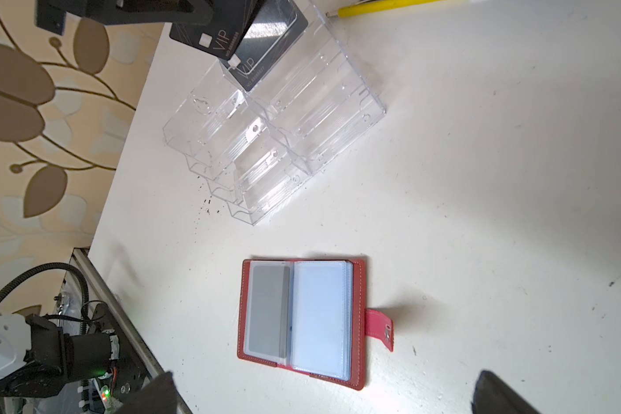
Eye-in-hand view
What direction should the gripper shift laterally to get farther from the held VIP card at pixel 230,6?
right
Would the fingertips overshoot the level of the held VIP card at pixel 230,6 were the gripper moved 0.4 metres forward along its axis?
yes
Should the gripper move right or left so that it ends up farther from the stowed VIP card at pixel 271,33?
right
